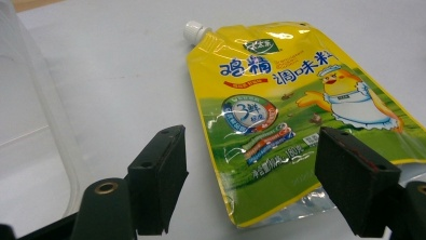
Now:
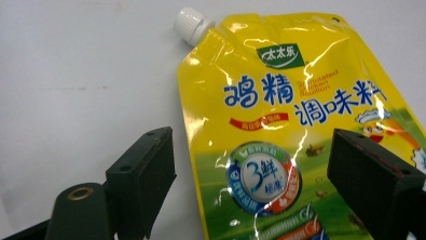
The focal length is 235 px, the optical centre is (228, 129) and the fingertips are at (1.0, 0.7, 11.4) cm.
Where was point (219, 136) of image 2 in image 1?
[216, 90]
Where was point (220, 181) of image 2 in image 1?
[217, 113]
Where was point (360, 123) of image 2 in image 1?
[320, 76]
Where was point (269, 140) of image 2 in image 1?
[253, 93]
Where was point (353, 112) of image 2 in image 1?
[315, 71]
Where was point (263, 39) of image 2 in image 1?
[248, 39]
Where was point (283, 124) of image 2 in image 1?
[263, 84]
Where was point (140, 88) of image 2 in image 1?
[162, 74]
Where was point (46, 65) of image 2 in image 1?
[99, 66]
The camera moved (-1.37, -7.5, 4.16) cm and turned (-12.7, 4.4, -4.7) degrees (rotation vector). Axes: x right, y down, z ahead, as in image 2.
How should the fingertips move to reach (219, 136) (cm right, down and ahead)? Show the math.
Same point in image 1: (216, 90)
Lens distortion: small
With the camera's turn undone = (216, 90) rotated by (12.7, -4.4, 4.7) degrees = (202, 31)
Disparity in y = 31 - 136 = -105 px
Pixels from centre = 31 - 129 = -98 px
Depth = (focal length * move down - pixels from centre * move ahead) / disparity = (235 * (-7.5) - (-98) * 4.16) / (-105) = (-1762.5 - (-407.68)) / (-105) = -1354.82 / (-105) = 12.9 cm
Right of the camera = (x - centre x) * depth / focal length = (219 - 228) * 12.9 / 235 = -0.5 cm
Down from the camera = (y - centre y) * depth / focal length = (136 - 129) * 12.9 / 235 = 0.4 cm
Offset = (right, down, depth) - fingertips = (-0.5, 0.4, 12.9) - (1.0, 0.7, 11.4) = (-1.5, -0.3, 1.5) cm
Between the fingers? no
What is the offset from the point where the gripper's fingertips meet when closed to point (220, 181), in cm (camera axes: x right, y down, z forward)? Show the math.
Same point in image 1: (217, 113)
Lens distortion: small
With the camera's turn undone = (217, 113) rotated by (12.7, -4.4, 4.7) degrees = (202, 57)
Disparity in y = 57 - 181 = -124 px
Pixels from centre = 57 - 129 = -72 px
Depth = (focal length * move down - pixels from centre * move ahead) / disparity = (235 * (-7.5) - (-72) * 4.16) / (-124) = (-1762.5 - (-299.52)) / (-124) = -1462.98 / (-124) = 11.8 cm
Right of the camera = (x - centre x) * depth / focal length = (220 - 228) * 11.8 / 235 = -0.4 cm
Down from the camera = (y - centre y) * depth / focal length = (181 - 129) * 11.8 / 235 = 2.6 cm
Offset = (right, down, depth) - fingertips = (-0.4, 2.6, 11.8) - (1.0, 0.7, 11.4) = (-1.4, 1.9, 0.4) cm
Between the fingers? no
